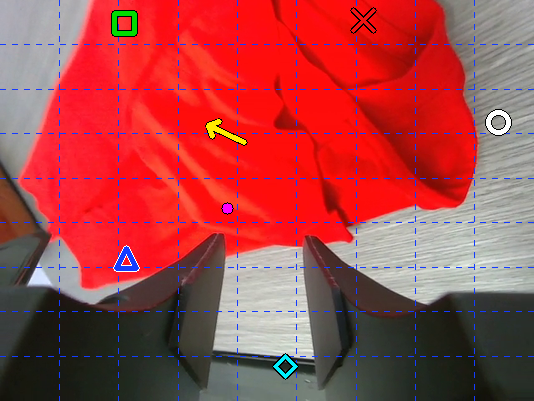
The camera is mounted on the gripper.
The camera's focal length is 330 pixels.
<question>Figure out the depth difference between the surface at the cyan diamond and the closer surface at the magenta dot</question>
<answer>0.098 m</answer>
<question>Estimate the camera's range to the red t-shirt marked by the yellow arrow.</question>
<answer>0.239 m</answer>
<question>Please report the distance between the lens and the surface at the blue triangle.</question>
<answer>0.437 m</answer>
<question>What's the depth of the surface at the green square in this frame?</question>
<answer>0.254 m</answer>
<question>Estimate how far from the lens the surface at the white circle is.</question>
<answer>0.153 m</answer>
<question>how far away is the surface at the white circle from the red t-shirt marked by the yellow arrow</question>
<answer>0.176 m</answer>
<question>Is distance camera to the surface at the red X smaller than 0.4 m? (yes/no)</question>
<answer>yes</answer>
